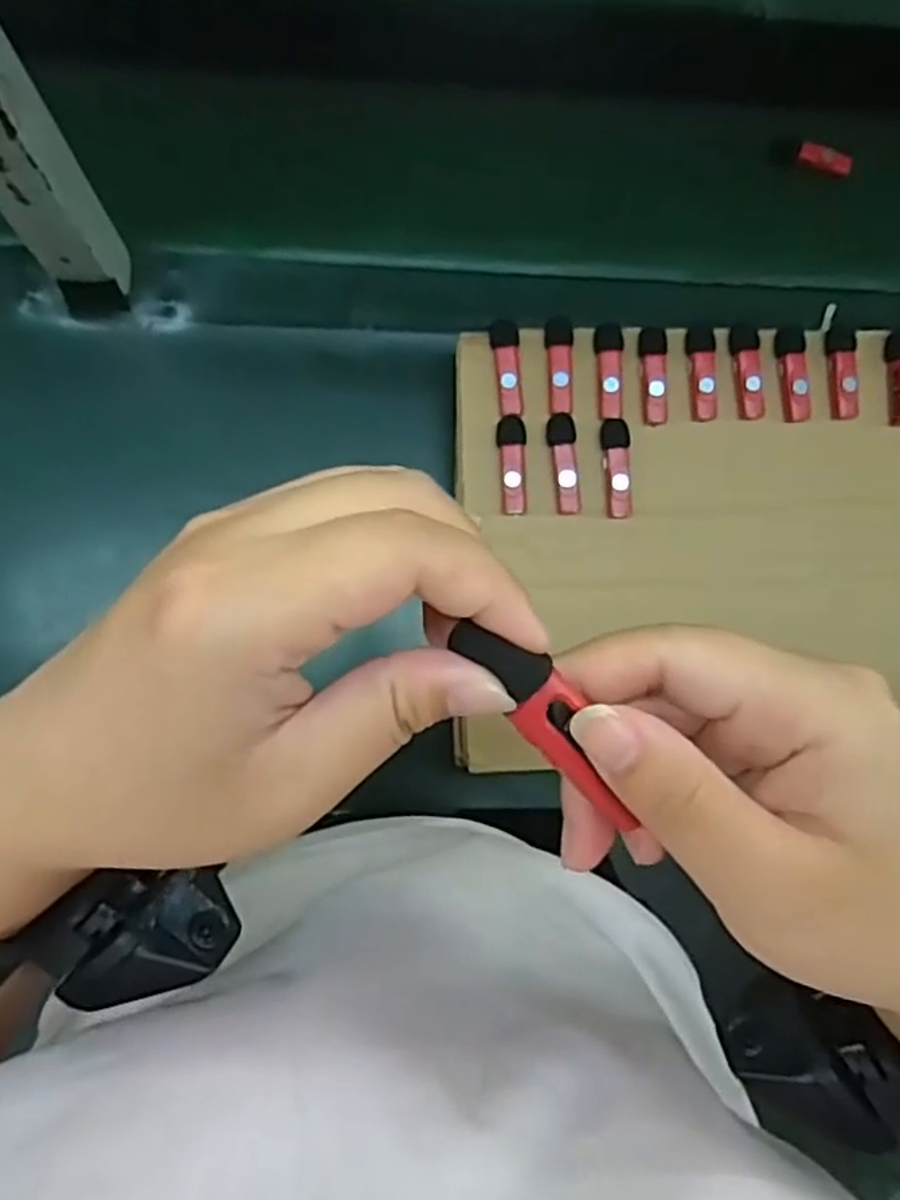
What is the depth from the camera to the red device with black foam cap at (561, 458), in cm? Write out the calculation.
Edge pixels: (559, 413), (566, 515)
Actual size across the line of sight ≈ 6.8 cm
Size in pixels = √((566 - 559)² + (515 - 413)²) = 102 px
Focal length ≈ 840 px
Distance = focal length · actual size / size in pixels = 840 · 6.8 / 102 = 56.0 cm
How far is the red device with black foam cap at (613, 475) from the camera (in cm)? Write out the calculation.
Edge pixels: (614, 418), (617, 518)
Actual size across the line of sight ≈ 6.7 cm
Size in pixels = √((617 - 614)² + (518 - 418)²) = 100 px
Distance = focal length · actual size / size in pixels = 840 · 6.7 / 100 = 56.3 cm
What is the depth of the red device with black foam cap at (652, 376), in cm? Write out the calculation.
Edge pixels: (652, 327), (653, 426)
Actual size across the line of sight ≈ 6.7 cm
Size in pixels = √((653 - 652)² + (426 - 327)²) = 99 px
Distance = focal length · actual size / size in pixels = 840 · 6.7 / 99 = 56.8 cm
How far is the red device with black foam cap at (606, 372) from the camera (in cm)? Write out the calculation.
Edge pixels: (608, 324), (608, 419)
Actual size across the line of sight ≈ 6.4 cm
Size in pixels = 419 - 324 = 95 px
Distance = focal length · actual size / size in pixels = 840 · 6.4 / 95 = 56.6 cm
